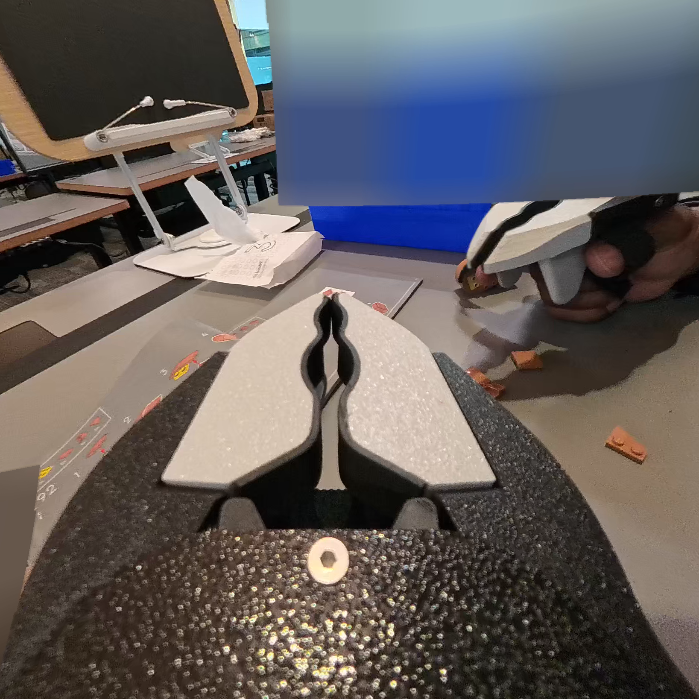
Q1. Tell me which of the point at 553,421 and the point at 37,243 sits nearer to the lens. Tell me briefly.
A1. Going with the point at 553,421.

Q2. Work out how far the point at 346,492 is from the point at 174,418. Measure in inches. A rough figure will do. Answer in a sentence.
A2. My estimate is 5 inches.

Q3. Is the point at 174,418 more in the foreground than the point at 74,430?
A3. Yes.

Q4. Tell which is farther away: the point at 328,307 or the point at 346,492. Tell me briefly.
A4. Looks like the point at 346,492.

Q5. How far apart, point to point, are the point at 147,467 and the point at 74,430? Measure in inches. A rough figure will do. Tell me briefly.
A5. 9 inches or so.

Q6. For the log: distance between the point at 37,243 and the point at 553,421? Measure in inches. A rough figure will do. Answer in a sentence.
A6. I get 71 inches.

